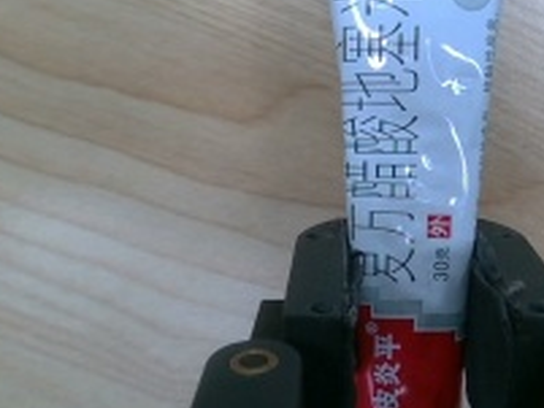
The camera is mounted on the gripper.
Estimate the real-world distance between the spot at (150, 336) and the table @ (58, 158).
a: 8.9 cm
b: 4.5 cm
b: 4.5 cm
whether the spot at (437, 112) is farther from the viewer than the table @ (58, 158)
a: No
b: Yes
a: No
The spot at (258, 66) and the spot at (150, 336): which of them is farther from the lens?
a: the spot at (150, 336)
b: the spot at (258, 66)
a: the spot at (150, 336)
Is the spot at (296, 193) less than 20 cm out from the lens?
a: Yes
b: No
a: Yes
Estimate how far the spot at (115, 141) lies from the spot at (296, 193) in the physical scene.
a: 7.6 cm
b: 4.0 cm
c: 14.5 cm
b: 4.0 cm
What depth would a depth sensor at the camera report for the spot at (323, 6)?
a: 11.7 cm
b: 5.8 cm
c: 23.4 cm
a: 11.7 cm
In this picture, how far from the camera is the spot at (63, 31)?
a: 47.8 cm
b: 24.8 cm
c: 12.8 cm
d: 6.6 cm
c: 12.8 cm
Under 10 cm from the camera, the spot at (115, 141)?
a: No
b: Yes
a: No
